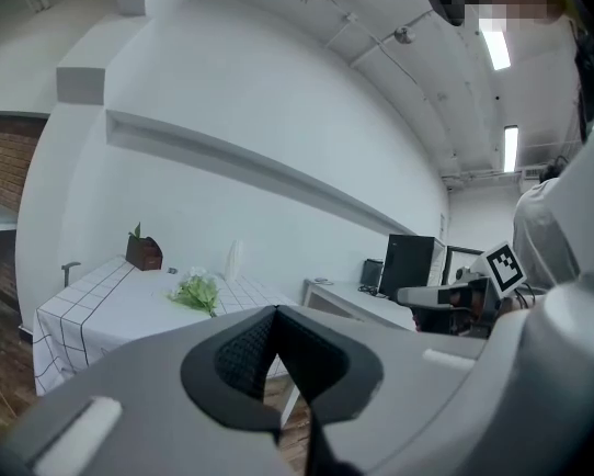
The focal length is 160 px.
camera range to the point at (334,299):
42 inches
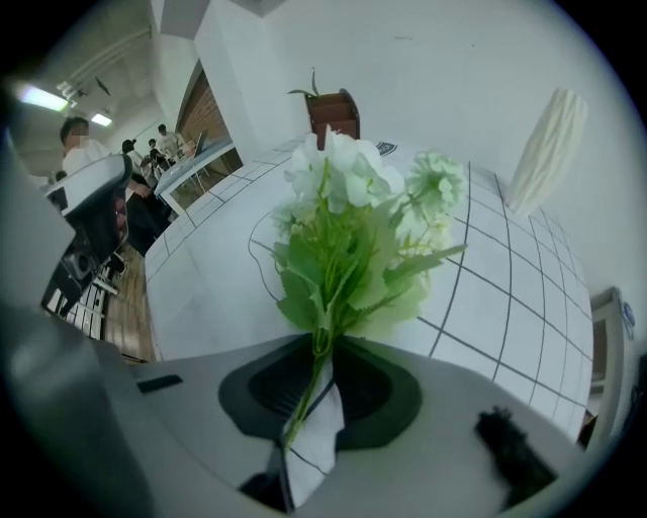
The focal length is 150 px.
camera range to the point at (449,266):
5 inches
